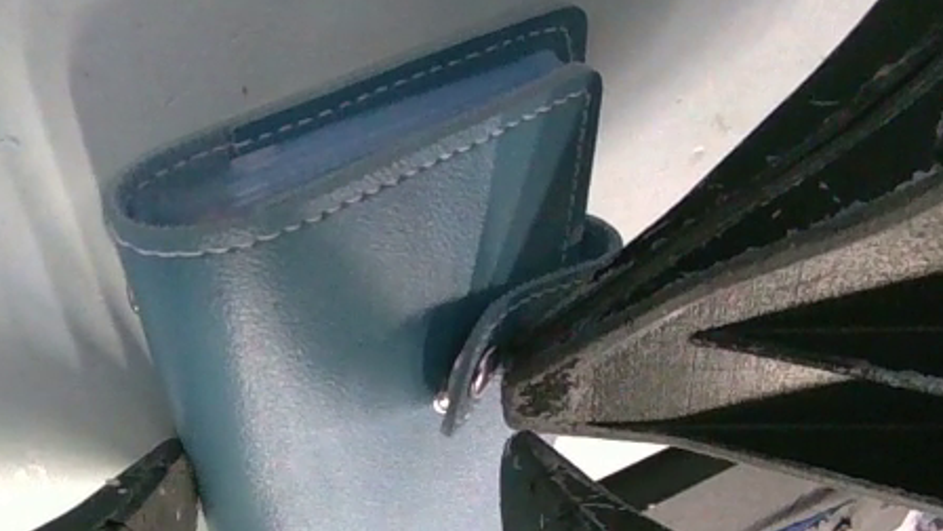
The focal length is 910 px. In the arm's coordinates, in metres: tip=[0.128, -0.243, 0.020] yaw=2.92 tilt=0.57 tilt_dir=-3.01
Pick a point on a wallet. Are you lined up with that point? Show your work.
Wallet: at (358, 230)
Spot straight below the gripper: (346, 454)
Offset right in the image ≈ 0.000 m
Offset up in the image ≈ 0.044 m
Image right, in the arm's axes = (cos(yaw), sin(yaw)) = (cos(2.92), sin(2.92)) = (-0.976, 0.220)
Image up, in the arm's axes = (-sin(yaw), cos(yaw)) = (-0.220, -0.976)
Move = offset right · image right + offset up · image up = 0.000 · (-0.976, 0.220) + 0.044 · (-0.220, -0.976) = (-0.010, -0.043) m
Target = tip + move = (0.128, -0.243) + (-0.010, -0.043) = (0.118, -0.286) m
Distance to move = √((-0.010)² + (-0.043)²) = 0.044 m
Lined up (within 0.02 m)? 0.044 ≥ 0.02, so no
